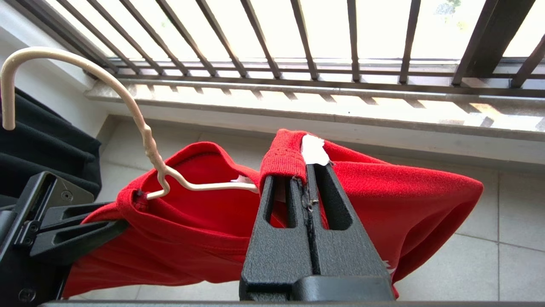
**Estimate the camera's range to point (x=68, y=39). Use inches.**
44.9

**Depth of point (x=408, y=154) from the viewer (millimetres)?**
1008

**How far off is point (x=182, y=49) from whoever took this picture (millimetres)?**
1048

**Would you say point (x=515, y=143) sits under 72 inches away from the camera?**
yes

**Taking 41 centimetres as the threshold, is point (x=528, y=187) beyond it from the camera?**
yes

